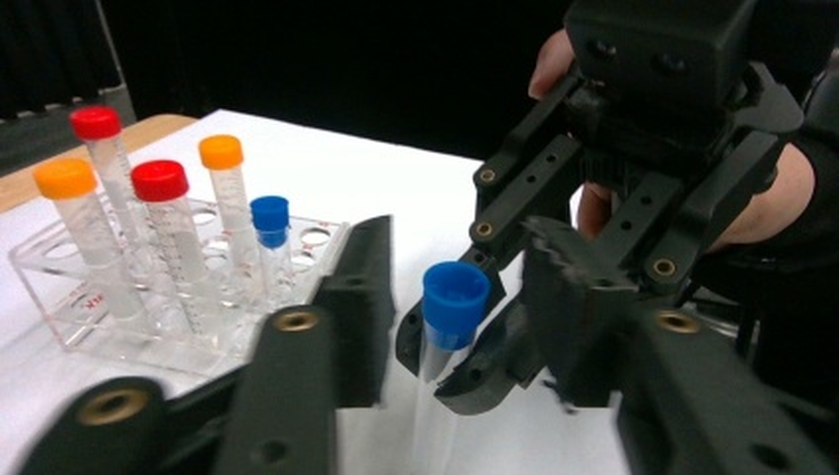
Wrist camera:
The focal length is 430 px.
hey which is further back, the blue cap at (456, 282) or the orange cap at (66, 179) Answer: The orange cap
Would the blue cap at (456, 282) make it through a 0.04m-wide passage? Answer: Yes
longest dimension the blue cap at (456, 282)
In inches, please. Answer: 0.9in
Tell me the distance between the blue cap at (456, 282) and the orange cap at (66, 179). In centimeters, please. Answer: 18.7cm
